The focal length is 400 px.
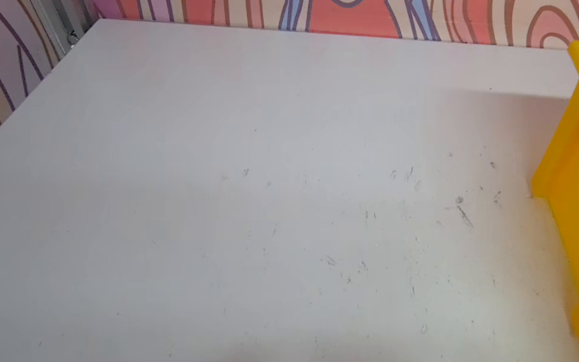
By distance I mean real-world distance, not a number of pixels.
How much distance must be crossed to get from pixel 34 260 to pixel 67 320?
44 mm

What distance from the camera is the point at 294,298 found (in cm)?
20.2

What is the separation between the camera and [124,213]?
0.831 ft

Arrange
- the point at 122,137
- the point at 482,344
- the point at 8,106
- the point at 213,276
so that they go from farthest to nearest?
the point at 8,106 > the point at 122,137 > the point at 213,276 > the point at 482,344

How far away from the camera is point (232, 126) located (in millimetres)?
306

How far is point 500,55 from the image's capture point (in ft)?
1.171

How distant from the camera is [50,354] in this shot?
0.643 feet

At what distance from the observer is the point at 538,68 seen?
339 mm

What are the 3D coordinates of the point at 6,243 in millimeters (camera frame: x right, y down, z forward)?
(-148, 33, 245)

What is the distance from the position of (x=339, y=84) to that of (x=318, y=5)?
0.119m

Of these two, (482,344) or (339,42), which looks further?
(339,42)

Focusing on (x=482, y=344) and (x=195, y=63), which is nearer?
(x=482, y=344)

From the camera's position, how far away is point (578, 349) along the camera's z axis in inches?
6.53

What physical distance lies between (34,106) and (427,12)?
34.1 centimetres

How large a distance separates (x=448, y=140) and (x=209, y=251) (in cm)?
17.7

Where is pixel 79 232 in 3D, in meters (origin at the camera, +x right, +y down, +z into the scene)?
(-0.113, 0.028, 0.246)

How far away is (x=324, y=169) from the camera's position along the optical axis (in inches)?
10.53

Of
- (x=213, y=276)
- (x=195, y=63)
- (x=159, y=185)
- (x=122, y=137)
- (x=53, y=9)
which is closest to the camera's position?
(x=213, y=276)

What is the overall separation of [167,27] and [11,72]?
0.134m

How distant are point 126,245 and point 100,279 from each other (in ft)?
0.071

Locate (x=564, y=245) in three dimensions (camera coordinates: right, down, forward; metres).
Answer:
(0.158, 0.034, 0.207)

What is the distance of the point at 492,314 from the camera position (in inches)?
7.23

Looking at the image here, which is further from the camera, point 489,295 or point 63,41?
point 63,41
